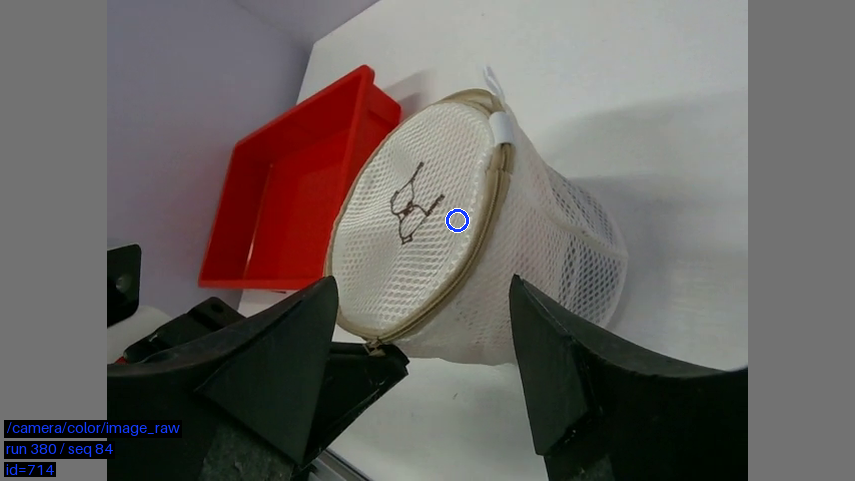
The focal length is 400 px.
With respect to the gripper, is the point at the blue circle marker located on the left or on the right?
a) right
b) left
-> a
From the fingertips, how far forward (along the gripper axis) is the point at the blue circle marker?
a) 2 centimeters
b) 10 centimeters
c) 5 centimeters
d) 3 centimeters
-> c
